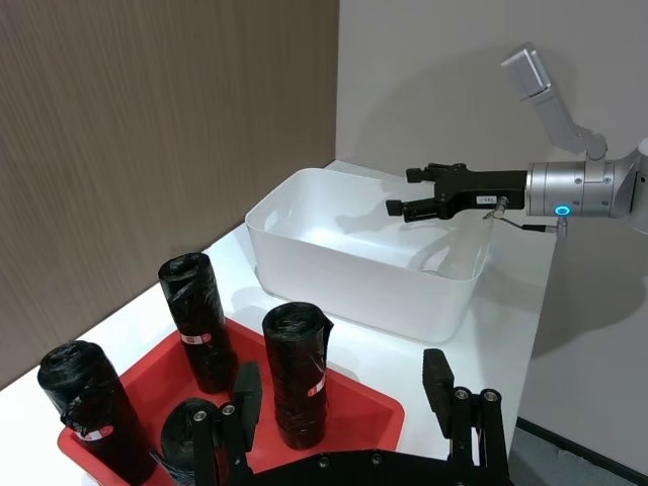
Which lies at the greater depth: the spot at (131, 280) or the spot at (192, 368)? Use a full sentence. From the camera's viewpoint, the farther of the spot at (131, 280) and the spot at (192, 368) is the spot at (131, 280).
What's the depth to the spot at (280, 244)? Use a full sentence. The spot at (280, 244) lies at roughly 49.2 cm from the camera.
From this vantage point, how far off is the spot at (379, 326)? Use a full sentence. In this image, the depth of the spot at (379, 326) is roughly 50.0 cm.
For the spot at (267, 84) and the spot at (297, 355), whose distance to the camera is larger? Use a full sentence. Out of the spot at (267, 84) and the spot at (297, 355), the one further from the camera is the spot at (267, 84).
